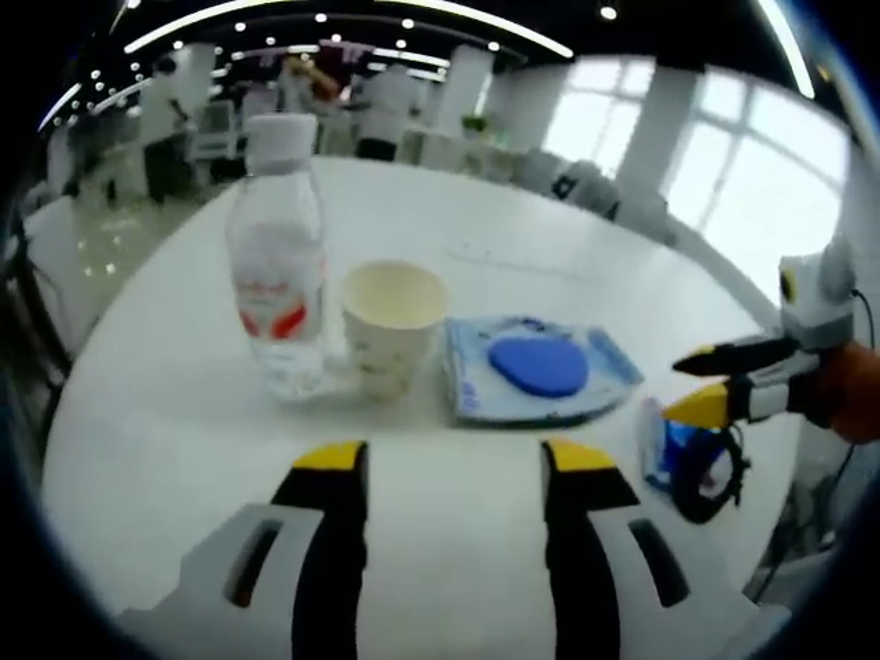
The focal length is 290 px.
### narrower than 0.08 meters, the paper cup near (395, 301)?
yes

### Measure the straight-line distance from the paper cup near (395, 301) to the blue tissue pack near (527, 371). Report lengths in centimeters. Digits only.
13.4

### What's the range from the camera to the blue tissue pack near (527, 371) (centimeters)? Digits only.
24.8

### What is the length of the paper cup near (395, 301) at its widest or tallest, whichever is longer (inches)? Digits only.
3.8

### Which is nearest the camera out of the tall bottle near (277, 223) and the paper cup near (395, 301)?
tall bottle

